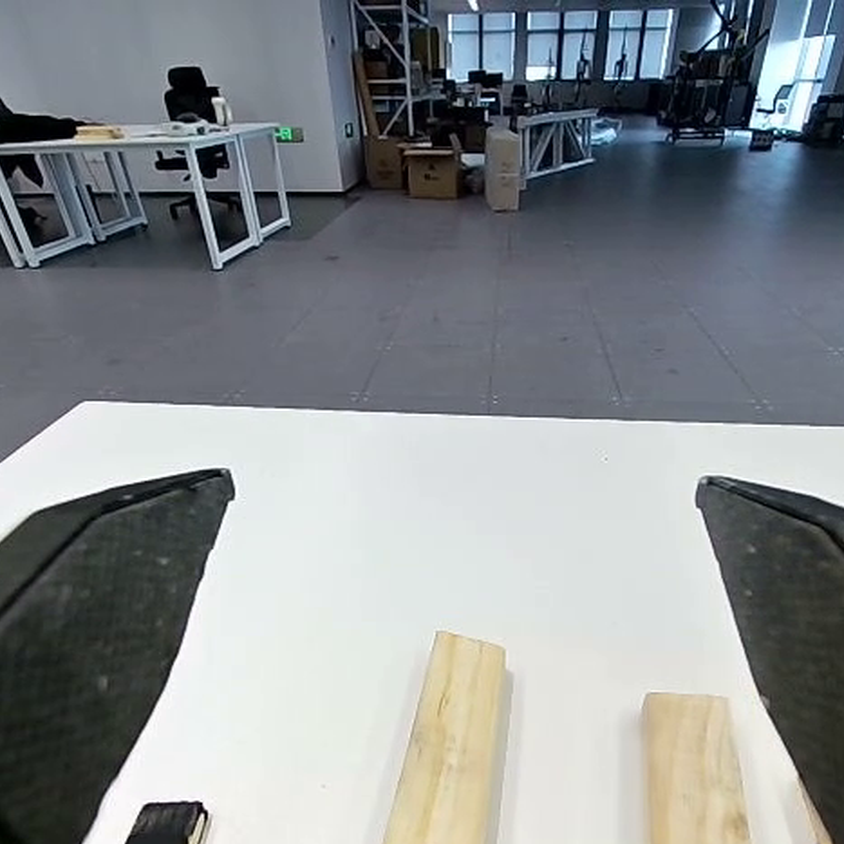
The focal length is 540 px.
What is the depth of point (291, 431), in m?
0.46
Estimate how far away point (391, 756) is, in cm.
24.3
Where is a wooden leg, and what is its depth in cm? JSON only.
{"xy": [438, 821], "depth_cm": 20.2}
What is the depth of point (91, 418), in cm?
48.5
